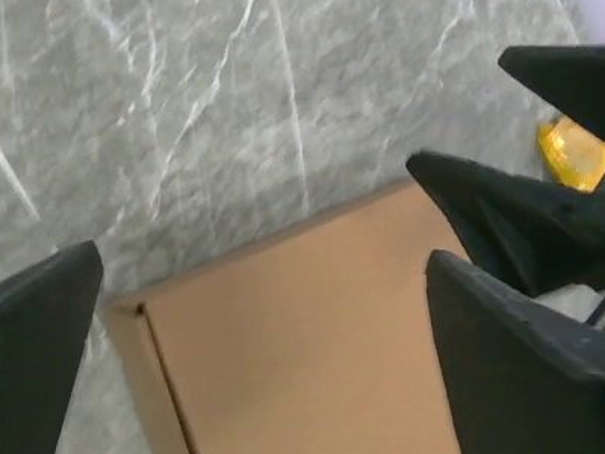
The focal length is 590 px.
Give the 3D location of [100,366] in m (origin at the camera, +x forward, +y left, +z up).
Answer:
(0.329, 0.112, -0.077)

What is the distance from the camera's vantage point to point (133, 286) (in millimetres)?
342

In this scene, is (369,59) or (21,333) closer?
(21,333)

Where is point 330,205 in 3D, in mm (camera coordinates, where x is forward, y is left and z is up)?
(426, -20, 16)

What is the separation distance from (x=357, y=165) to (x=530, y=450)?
36.1cm

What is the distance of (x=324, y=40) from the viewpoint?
434 mm

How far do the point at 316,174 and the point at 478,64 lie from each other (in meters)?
0.22

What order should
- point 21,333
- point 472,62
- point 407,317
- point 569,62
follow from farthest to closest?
point 472,62 > point 407,317 > point 569,62 > point 21,333

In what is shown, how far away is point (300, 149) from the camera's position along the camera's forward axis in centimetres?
41.5

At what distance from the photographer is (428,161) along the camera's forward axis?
0.26 meters

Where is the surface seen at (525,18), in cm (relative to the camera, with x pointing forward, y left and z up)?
(57.9, -22.1, 20.6)

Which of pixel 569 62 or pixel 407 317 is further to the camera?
pixel 407 317

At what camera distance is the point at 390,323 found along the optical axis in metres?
0.36

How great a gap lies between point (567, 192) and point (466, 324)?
125mm

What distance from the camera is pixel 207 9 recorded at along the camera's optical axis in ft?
1.25

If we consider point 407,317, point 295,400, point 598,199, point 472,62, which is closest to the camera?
point 598,199

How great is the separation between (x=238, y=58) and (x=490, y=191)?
214 mm

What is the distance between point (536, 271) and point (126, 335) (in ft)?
0.64

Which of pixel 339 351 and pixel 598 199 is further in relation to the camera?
pixel 339 351

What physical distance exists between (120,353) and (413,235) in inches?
7.47

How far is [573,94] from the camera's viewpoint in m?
0.30

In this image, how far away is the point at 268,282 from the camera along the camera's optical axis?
0.32m

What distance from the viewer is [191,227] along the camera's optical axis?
364 mm
